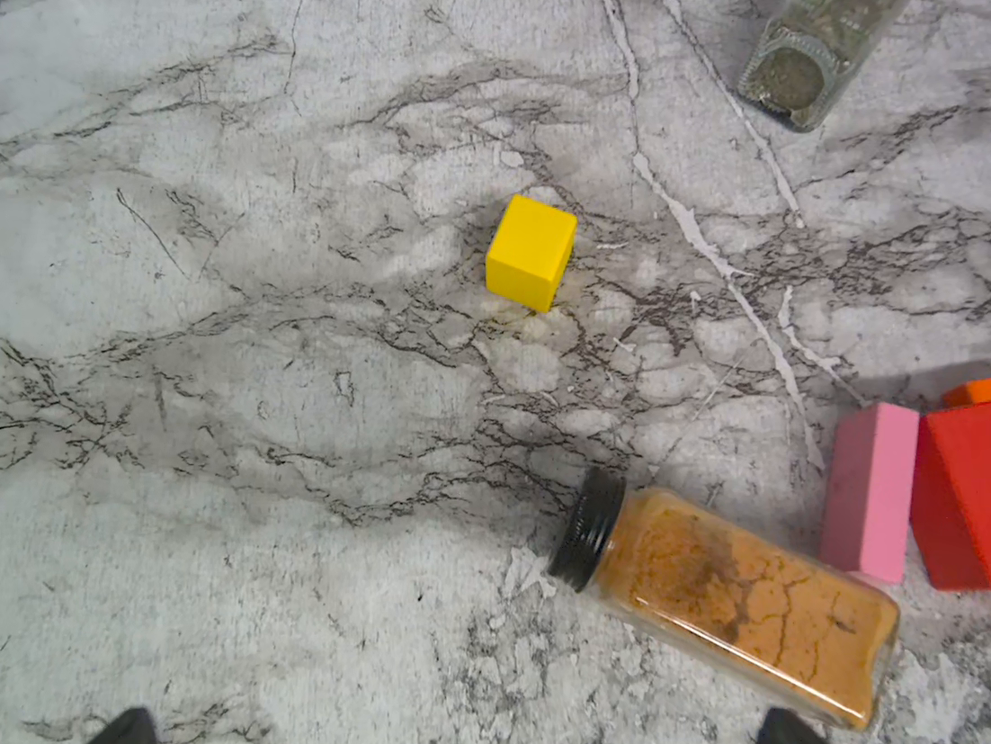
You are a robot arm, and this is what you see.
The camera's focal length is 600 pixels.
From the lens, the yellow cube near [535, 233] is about 24.5 cm away.
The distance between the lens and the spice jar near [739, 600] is 19.3 cm.
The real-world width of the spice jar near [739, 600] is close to 4.1 cm.
